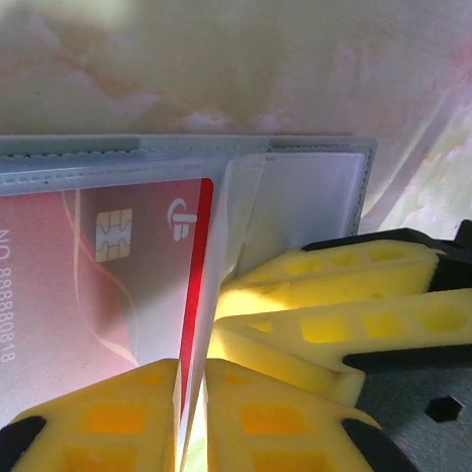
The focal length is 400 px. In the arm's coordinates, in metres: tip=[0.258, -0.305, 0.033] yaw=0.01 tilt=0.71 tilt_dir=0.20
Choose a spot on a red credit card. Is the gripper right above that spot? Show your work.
Red credit card: at (87, 274)
Where the gripper would land: (156, 325)
Gap right in the image ≈ -0.018 m
Gap up in the image ≈ 0.021 m
Image right, in the arm's axes = (cos(yaw), sin(yaw)) = (cos(0.01), sin(0.01)) = (1.000, 0.010)
Image up, in the arm's axes = (-sin(yaw), cos(yaw)) = (-0.010, 1.000)
Move = gap right × image right + gap up × image up = -0.018 × (1.000, 0.010) + 0.021 × (-0.010, 1.000) = (-0.018, 0.021) m
New position = tip + move = (0.258, -0.305) + (-0.018, 0.021) = (0.240, -0.284) m
Length of the move = √((-0.018)² + 0.021²) = 0.028 m
Lined up (within 0.02 m)? 0.028 ≥ 0.02, so no
